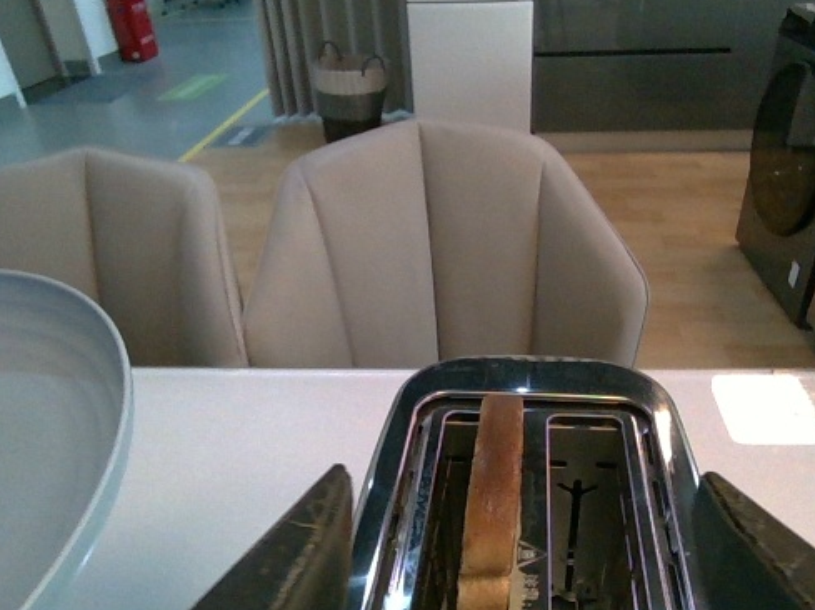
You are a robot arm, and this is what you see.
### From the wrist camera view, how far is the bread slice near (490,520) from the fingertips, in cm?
14.8 centimetres

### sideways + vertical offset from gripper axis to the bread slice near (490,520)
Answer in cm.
right by 0.1 centimetres, down by 10.8 centimetres

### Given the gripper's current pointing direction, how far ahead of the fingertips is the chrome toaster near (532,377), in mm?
228 millimetres

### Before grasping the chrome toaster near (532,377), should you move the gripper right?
yes

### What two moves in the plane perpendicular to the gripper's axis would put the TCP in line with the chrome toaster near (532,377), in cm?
right by 2.8 centimetres, down by 12.9 centimetres

